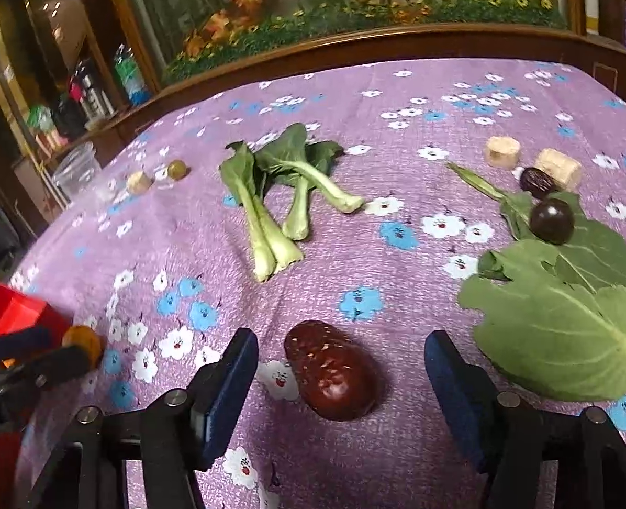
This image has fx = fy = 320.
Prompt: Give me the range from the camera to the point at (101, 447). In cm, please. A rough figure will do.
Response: 6 cm

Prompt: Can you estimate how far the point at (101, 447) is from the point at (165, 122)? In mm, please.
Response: 662 mm

